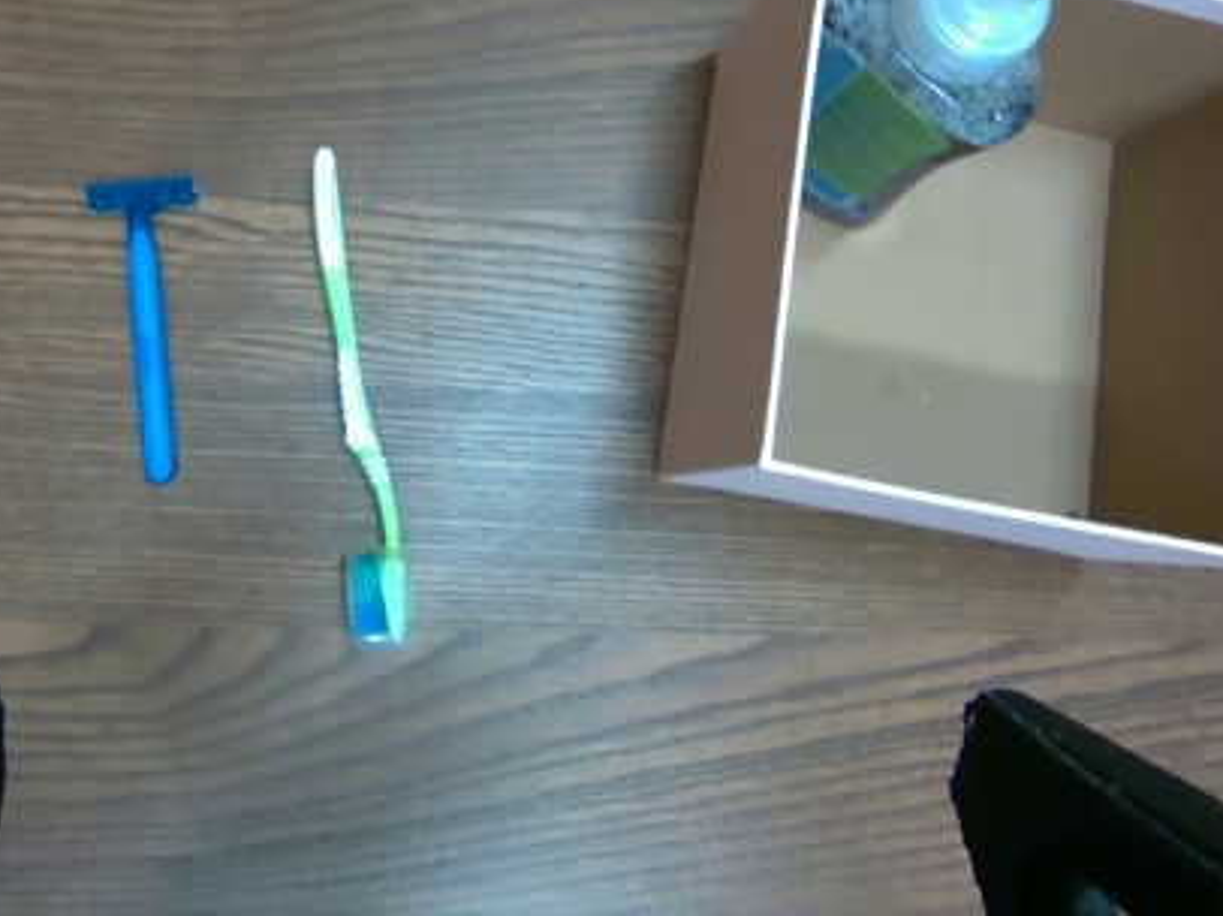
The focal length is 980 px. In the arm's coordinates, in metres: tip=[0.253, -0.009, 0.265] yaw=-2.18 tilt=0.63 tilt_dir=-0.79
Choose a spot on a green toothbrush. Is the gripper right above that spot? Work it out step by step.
Green toothbrush: pixel (378, 567)
Spot straight below the gripper: (385, 584)
Offset right in the image: about -0.003 m
Offset up in the image: about 0.005 m
Image right, in the arm's axes = (cos(yaw), sin(yaw)) = (cos(-2.18), sin(-2.18)) = (-0.572, -0.820)
Image up, in the arm's axes = (-sin(yaw), cos(yaw)) = (0.820, -0.572)
Move = offset right * image right + offset up * image up = -0.003 * (-0.572, -0.820) + 0.005 * (0.820, -0.572) = (0.006, 0.000) m
New position = tip + move = (0.253, -0.009) + (0.006, 0.000) = (0.259, -0.009) m
Length of the move = sqrt(0.006^2 + 0.000^2) = 0.006 m
Lined up (within 0.02 m)? 0.006 < 0.02, so yes
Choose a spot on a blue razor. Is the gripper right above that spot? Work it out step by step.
Blue razor: pixel (131, 197)
Spot straight below the gripper: (385, 584)
Offset right in the image: about -0.099 m
Offset up in the image: about 0.142 m
Image right, in the arm's axes = (cos(yaw), sin(yaw)) = (cos(-2.18), sin(-2.18)) = (-0.572, -0.820)
Image up, in the arm's axes = (-sin(yaw), cos(yaw)) = (0.820, -0.572)
Move = offset right * image right + offset up * image up = -0.099 * (-0.572, -0.820) + 0.142 * (0.820, -0.572) = (0.173, 0.000) m
New position = tip + move = (0.253, -0.009) + (0.173, 0.000) = (0.426, -0.009) m
Length of the move = sqrt(0.173^2 + 0.000^2) = 0.173 m
Lined up (within 0.02 m)? 0.173 >= 0.02, so no
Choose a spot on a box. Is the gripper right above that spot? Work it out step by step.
Box: pixel (1019, 369)
Spot straight below the gripper: (385, 584)
Offset right in the image: about 0.264 m
Offset up in the image: about 0.087 m
Image right, in the arm's axes = (cos(yaw), sin(yaw)) = (cos(-2.18), sin(-2.18)) = (-0.572, -0.820)
Image up, in the arm's axes = (-sin(yaw), cos(yaw)) = (0.820, -0.572)
Move = offset right * image right + offset up * image up = 0.264 * (-0.572, -0.820) + 0.087 * (0.820, -0.572) = (-0.080, -0.266) m
New position = tip + move = (0.253, -0.009) + (-0.080, -0.266) = (0.173, -0.275) m
Length of the move = sqrt((-0.080)^2 + (-0.266)^2) = 0.278 m
Lined up (within 0.02 m)? 0.278 >= 0.02, so no
